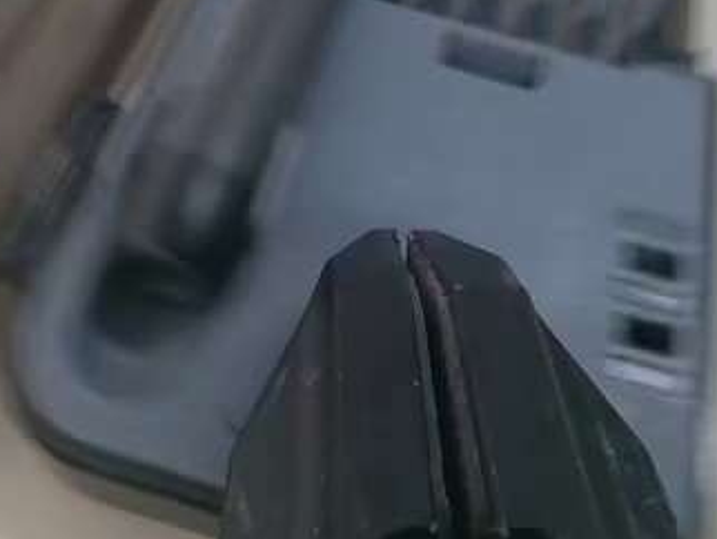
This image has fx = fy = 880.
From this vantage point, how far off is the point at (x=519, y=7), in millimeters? The point at (x=519, y=7) sits about 127 millimeters away.
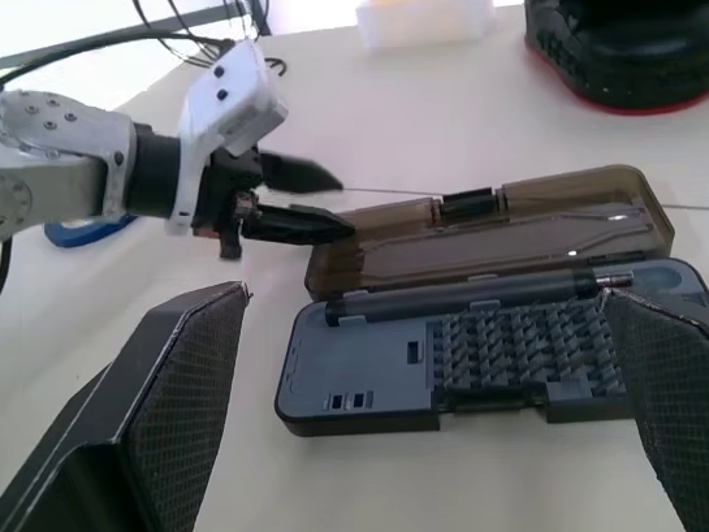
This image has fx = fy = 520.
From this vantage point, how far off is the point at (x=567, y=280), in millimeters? The point at (x=567, y=280) sits about 258 millimeters away.
